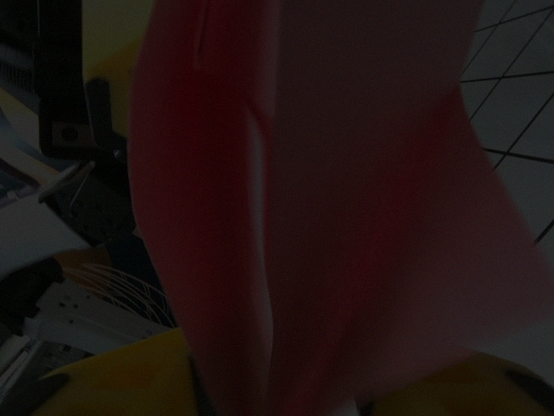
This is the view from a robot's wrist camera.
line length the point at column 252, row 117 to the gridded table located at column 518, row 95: 452 mm
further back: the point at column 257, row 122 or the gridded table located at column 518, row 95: the gridded table located at column 518, row 95
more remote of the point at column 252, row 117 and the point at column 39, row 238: the point at column 39, row 238
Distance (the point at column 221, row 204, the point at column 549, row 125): 395 mm
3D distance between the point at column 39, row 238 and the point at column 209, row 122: 294 mm
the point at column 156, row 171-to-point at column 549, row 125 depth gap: 268 mm
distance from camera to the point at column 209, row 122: 65 mm
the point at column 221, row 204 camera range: 66 mm
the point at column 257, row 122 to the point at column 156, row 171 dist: 21 mm
